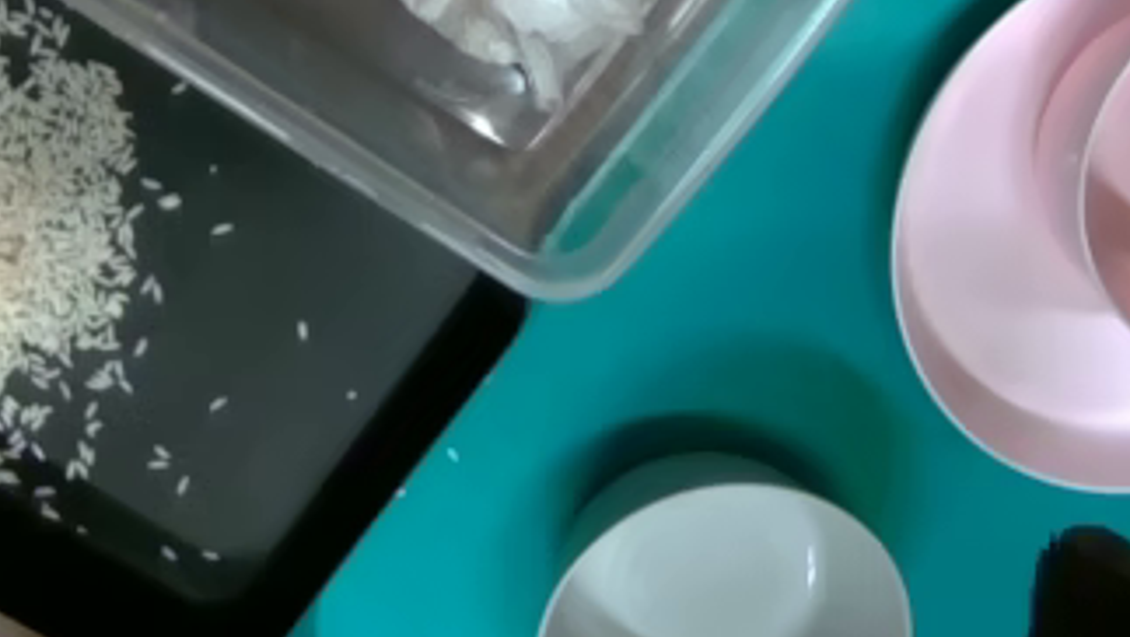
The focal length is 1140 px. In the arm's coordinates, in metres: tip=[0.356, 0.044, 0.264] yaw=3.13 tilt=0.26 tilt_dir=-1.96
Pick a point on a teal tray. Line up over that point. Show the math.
Teal tray: pixel (736, 351)
Going straight down, the gripper lands at: (407, 94)
Offset right in the picture ≈ 0.110 m
Offset up in the picture ≈ -0.089 m
Picture right, in the arm's axes = (cos(yaw), sin(yaw)) = (cos(3.13), sin(3.13)) = (-1.000, 0.012)
Picture up, in the arm's axes = (-sin(yaw), cos(yaw)) = (-0.012, -1.000)
Move = offset right * picture right + offset up * picture up = 0.110 * (-1.000, 0.012) + (-0.089) * (-0.012, -1.000) = (-0.109, 0.090) m
New position = tip + move = (0.356, 0.044) + (-0.109, 0.090) = (0.247, 0.134) m
Distance to move = sqrt((-0.109)^2 + 0.090^2) = 0.141 m
Lined up to begin with (within 0.02 m)? 0.141 >= 0.02, so no
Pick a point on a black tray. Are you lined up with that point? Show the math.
Black tray: pixel (183, 631)
Going straight down, the gripper lands at: (407, 94)
Offset right in the picture ≈ -0.077 m
Offset up in the picture ≈ -0.184 m
Picture right, in the arm's axes = (cos(yaw), sin(yaw)) = (cos(3.13), sin(3.13)) = (-1.000, 0.012)
Picture up, in the arm's axes = (-sin(yaw), cos(yaw)) = (-0.012, -1.000)
Move = offset right * picture right + offset up * picture up = -0.077 * (-1.000, 0.012) + (-0.184) * (-0.012, -1.000) = (0.079, 0.183) m
New position = tip + move = (0.356, 0.044) + (0.079, 0.183) = (0.435, 0.227) m
Distance to move = sqrt(0.079^2 + 0.183^2) = 0.199 m
Lined up (within 0.02 m)? 0.199 >= 0.02, so no
